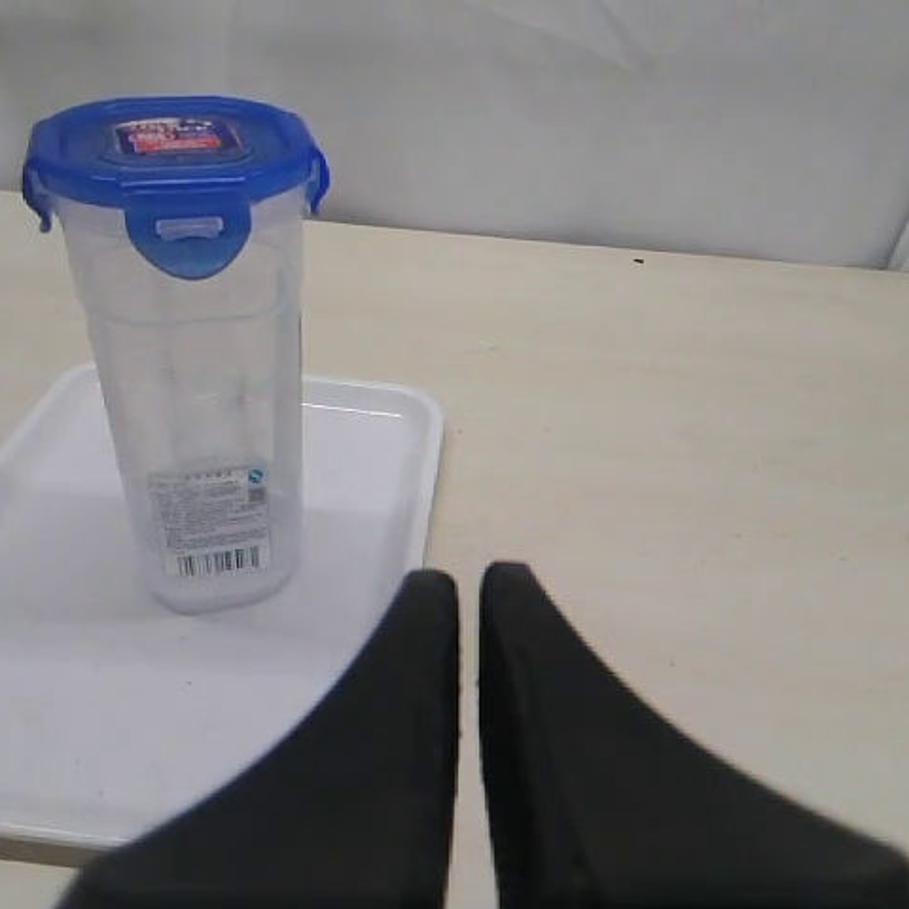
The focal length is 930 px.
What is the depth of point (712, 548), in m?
0.413
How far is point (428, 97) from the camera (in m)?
0.643
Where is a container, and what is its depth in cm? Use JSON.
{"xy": [201, 406], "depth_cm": 30.5}
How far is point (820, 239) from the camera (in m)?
0.668
